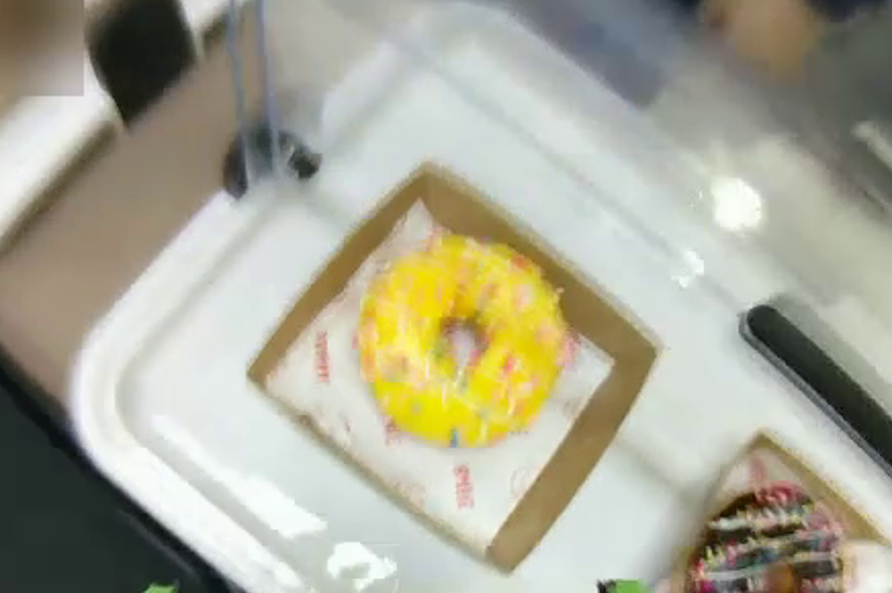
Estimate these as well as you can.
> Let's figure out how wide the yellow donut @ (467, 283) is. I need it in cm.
9.0 centimeters
